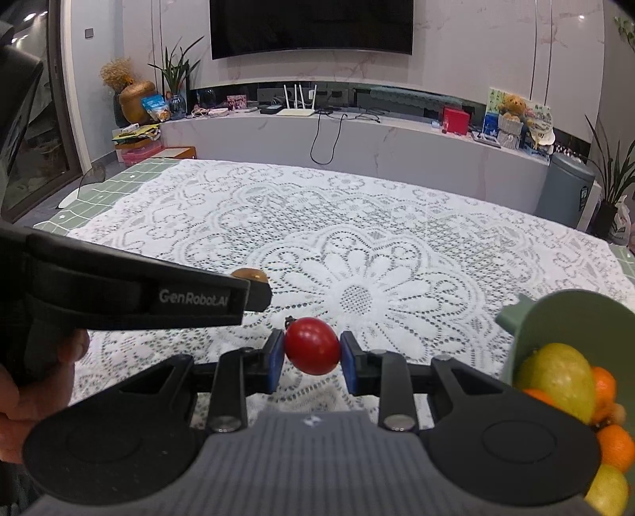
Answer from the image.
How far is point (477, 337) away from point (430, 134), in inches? Roughly 52.4 inches.
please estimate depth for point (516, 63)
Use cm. Around 102.7 centimeters.
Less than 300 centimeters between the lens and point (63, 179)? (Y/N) Y.
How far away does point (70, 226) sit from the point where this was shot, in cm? Somewhere near 38.5 centimeters.
